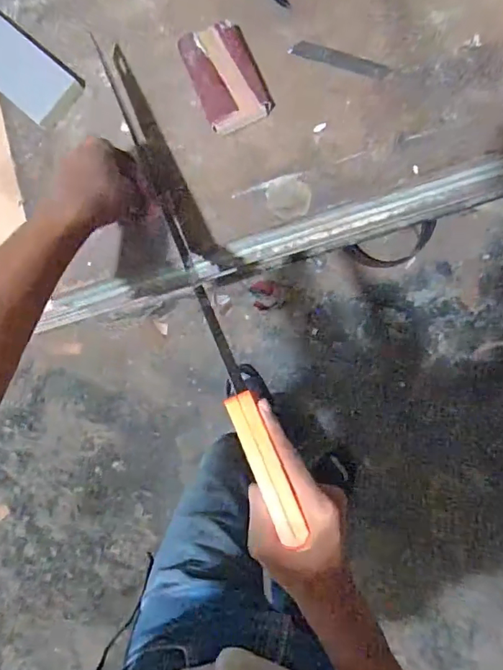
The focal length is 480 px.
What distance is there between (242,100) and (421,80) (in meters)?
0.18

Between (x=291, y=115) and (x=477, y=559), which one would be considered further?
(x=477, y=559)

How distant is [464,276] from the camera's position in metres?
1.32

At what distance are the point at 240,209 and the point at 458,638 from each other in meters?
1.28

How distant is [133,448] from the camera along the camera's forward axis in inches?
54.99

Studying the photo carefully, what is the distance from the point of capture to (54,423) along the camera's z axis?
1421 millimetres

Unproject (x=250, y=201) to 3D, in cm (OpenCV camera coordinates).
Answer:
(-0.1, -13.9, 50.2)

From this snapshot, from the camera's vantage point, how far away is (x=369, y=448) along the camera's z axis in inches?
51.28

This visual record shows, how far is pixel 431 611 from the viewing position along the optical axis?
1.25 metres

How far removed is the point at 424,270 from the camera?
4.284 feet

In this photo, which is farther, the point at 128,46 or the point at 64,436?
the point at 64,436

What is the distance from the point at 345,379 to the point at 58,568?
0.99 metres

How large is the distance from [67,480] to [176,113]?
119.6cm

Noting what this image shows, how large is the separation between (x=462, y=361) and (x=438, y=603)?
0.63 meters

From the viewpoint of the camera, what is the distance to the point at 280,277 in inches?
51.25

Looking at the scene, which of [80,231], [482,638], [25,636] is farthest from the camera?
[25,636]

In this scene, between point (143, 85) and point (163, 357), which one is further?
point (163, 357)

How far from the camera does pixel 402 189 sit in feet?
1.60

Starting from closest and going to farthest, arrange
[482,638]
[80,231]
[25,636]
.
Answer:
[80,231], [482,638], [25,636]

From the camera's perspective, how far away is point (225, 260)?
544 millimetres

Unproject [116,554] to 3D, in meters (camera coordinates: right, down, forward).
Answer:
(-0.386, 0.630, 1.384)

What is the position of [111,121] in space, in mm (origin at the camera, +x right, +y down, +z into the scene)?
(-154, -235, 531)

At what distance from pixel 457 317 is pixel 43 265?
120.3 centimetres
